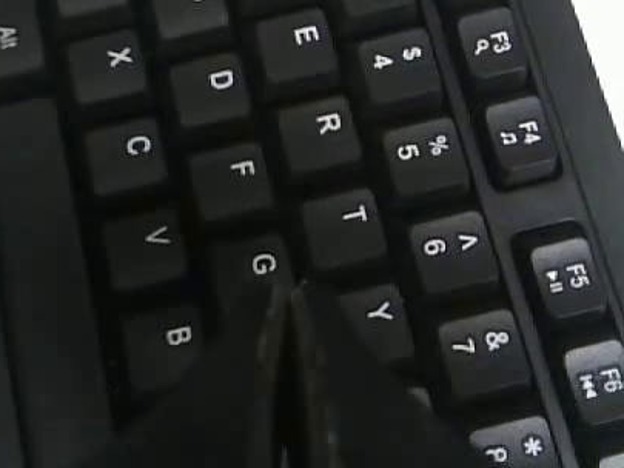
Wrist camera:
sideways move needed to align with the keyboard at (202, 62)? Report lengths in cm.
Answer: 1.6 to the left
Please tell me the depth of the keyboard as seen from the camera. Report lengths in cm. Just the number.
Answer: 15.2
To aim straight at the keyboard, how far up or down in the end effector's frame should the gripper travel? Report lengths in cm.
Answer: 4.0 up
